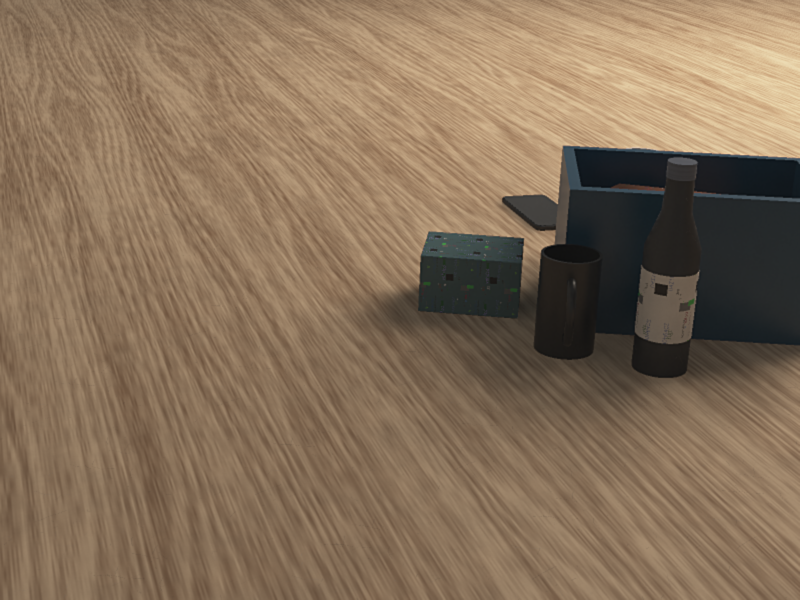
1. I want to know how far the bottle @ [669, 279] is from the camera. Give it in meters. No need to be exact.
1.4 metres, roughly.
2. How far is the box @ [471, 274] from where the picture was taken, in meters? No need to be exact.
Its depth is about 1.6 metres.
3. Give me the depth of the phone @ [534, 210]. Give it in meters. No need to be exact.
Around 2.0 metres.
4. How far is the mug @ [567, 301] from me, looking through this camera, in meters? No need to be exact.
Somewhere near 1.4 metres.
